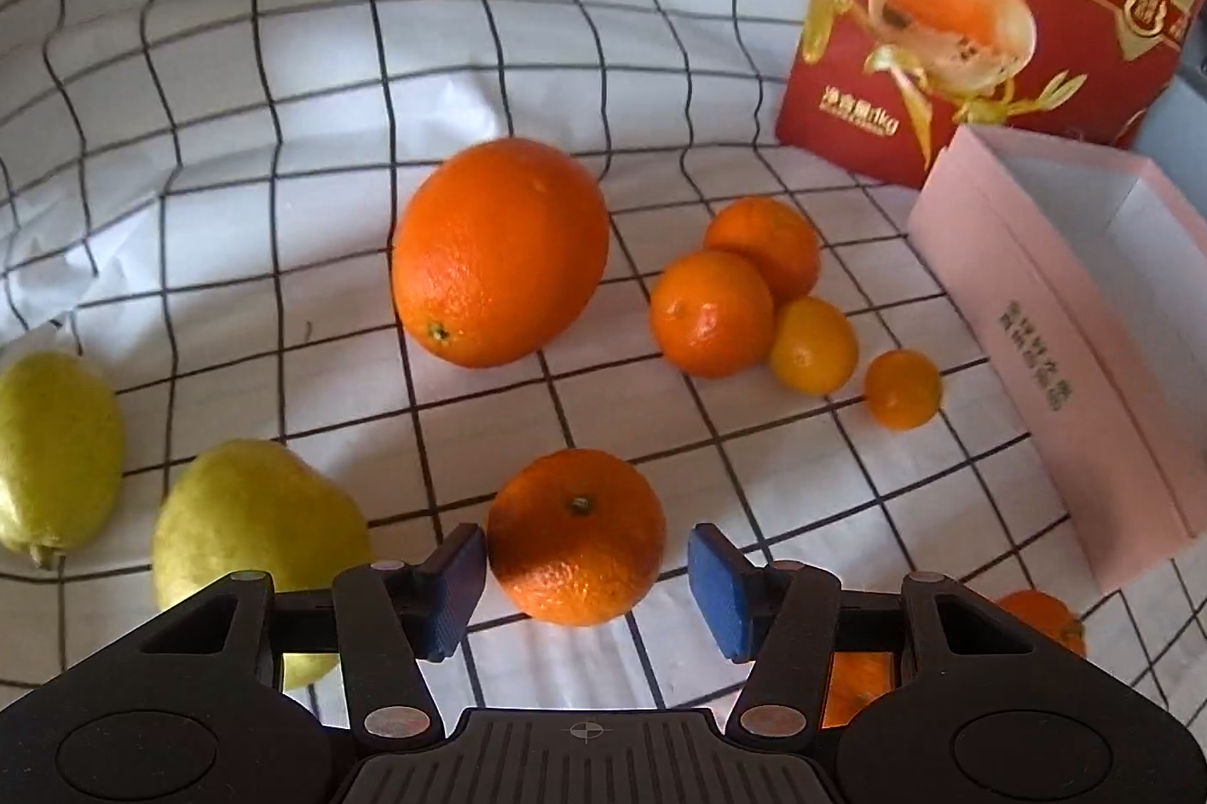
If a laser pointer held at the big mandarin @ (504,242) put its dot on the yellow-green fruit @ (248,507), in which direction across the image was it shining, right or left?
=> left
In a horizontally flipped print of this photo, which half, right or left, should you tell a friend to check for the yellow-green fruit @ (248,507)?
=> right
